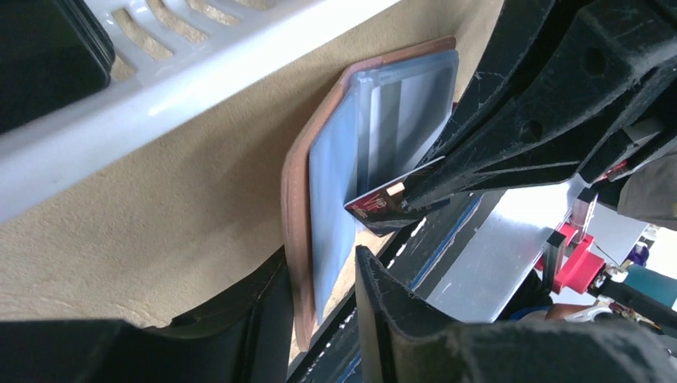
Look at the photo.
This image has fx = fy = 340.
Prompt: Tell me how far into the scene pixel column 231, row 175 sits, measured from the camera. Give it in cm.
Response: 13.9 centimetres

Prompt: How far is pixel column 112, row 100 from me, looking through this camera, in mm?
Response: 68 millimetres

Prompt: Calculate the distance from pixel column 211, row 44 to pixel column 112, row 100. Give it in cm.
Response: 2.5 centimetres

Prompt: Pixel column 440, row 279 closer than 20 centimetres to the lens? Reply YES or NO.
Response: NO

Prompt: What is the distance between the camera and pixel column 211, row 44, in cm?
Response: 7.9 centimetres

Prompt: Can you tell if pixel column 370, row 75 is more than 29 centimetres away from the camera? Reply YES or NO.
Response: NO

